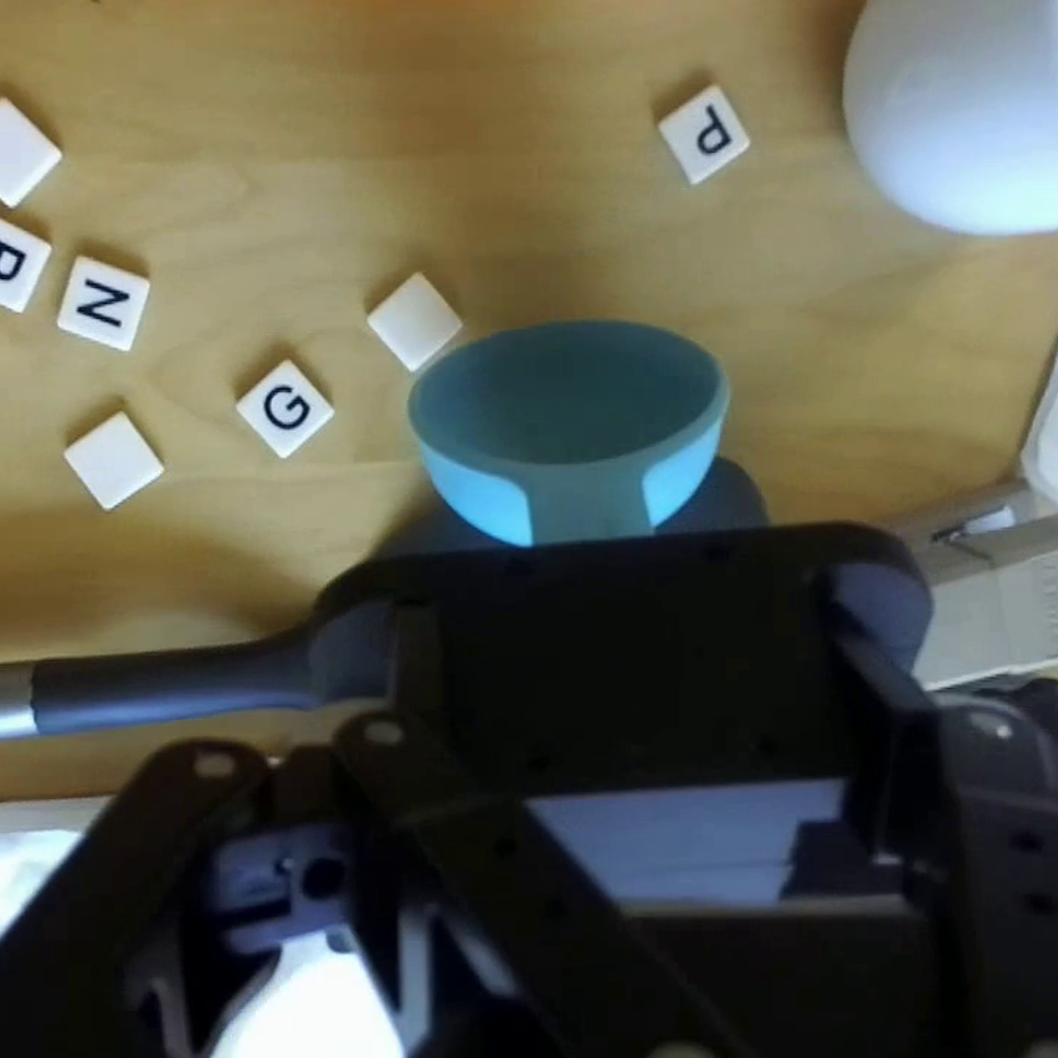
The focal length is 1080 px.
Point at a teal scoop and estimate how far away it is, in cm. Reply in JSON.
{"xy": [566, 426], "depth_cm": 21.0}
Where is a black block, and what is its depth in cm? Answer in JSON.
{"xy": [641, 648], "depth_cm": 14.5}
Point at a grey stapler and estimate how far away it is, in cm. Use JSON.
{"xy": [1021, 587], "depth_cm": 25.8}
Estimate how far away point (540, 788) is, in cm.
13.2
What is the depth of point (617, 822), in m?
0.133
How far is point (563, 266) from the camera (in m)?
0.284
